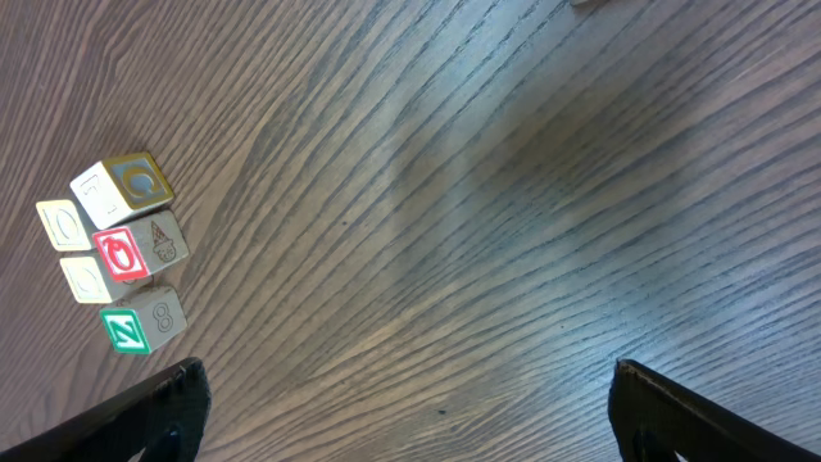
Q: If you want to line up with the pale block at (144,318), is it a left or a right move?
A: left
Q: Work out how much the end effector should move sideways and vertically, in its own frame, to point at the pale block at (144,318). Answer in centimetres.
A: left: 15.9 cm / down: 8.2 cm
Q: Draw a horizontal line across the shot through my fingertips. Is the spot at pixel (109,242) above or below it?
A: above
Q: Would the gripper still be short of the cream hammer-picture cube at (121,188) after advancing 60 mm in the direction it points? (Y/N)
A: Y
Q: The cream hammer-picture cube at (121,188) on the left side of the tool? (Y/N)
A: Y
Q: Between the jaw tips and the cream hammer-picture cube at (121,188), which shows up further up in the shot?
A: the cream hammer-picture cube at (121,188)
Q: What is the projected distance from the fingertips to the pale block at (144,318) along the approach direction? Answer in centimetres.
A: 13.1 cm
